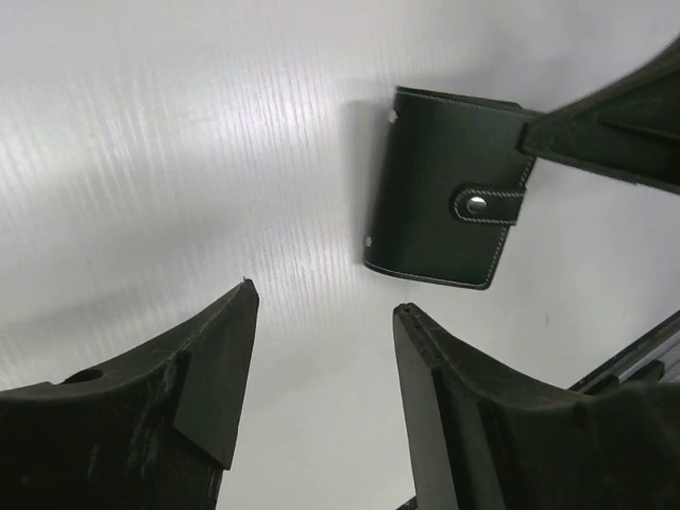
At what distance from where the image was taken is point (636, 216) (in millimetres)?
431

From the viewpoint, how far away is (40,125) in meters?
0.17

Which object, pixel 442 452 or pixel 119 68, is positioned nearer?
pixel 442 452

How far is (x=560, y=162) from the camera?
0.690 feet

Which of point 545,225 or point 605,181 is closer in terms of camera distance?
point 545,225

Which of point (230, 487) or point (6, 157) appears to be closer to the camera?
point (6, 157)

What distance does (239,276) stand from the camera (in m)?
0.22

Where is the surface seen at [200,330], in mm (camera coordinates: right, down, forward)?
(-37, 18, 107)

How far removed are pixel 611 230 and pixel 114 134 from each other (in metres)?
0.43

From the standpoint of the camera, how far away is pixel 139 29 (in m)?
0.18

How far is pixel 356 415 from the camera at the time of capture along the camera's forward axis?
0.911ft

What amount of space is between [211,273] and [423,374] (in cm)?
14.6

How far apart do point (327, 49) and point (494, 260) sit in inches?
6.10

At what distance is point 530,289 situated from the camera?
0.35 meters

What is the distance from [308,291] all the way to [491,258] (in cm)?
11.1

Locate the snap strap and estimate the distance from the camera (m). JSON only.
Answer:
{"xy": [489, 204], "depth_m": 0.231}

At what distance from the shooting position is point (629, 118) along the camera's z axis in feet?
0.65

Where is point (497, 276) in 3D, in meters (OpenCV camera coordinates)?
(0.123, 0.013, 0.330)
